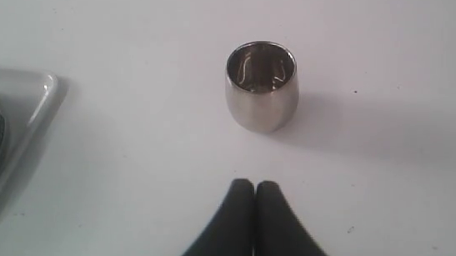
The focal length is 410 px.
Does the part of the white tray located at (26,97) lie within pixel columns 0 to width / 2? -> yes
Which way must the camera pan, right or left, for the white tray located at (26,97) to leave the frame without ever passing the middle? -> right
